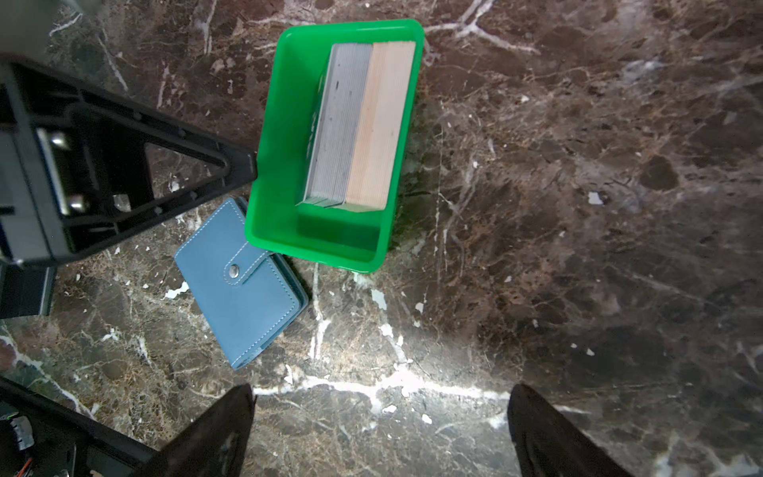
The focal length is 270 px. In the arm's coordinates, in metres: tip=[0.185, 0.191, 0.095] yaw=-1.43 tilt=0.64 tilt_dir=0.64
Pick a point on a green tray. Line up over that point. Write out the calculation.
Green tray: at (343, 239)
Where the gripper would land: (420, 341)
Gap right in the image ≈ -0.055 m
Gap up in the image ≈ 0.064 m
Image right, in the arm's axes = (cos(yaw), sin(yaw)) = (cos(-1.43), sin(-1.43)) = (0.140, -0.990)
Image up, in the arm's axes = (-sin(yaw), cos(yaw)) = (0.990, 0.140)
Move = gap right × image right + gap up × image up = -0.055 × (0.140, -0.990) + 0.064 × (0.990, 0.140) = (0.056, 0.063) m
Goal = tip + move = (0.185, 0.191) + (0.056, 0.063) = (0.241, 0.254) m
Distance to move = √(0.056² + 0.063²) = 0.084 m
Lined up already (within 0.02 m)? 0.084 ≥ 0.02, so no
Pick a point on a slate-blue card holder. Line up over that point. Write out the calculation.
Slate-blue card holder: at (250, 302)
Where the gripper would land: (420, 341)
Gap right in the image ≈ -0.123 m
Gap up in the image ≈ 0.022 m
Image right, in the arm's axes = (cos(yaw), sin(yaw)) = (cos(-1.43), sin(-1.43)) = (0.140, -0.990)
Image up, in the arm's axes = (-sin(yaw), cos(yaw)) = (0.990, 0.140)
Move = gap right × image right + gap up × image up = -0.123 × (0.140, -0.990) + 0.022 × (0.990, 0.140) = (0.005, 0.125) m
Goal = tip + move = (0.185, 0.191) + (0.005, 0.125) = (0.190, 0.316) m
Distance to move = √(0.005² + 0.125²) = 0.125 m
Lined up already (within 0.02 m)? 0.125 ≥ 0.02, so no
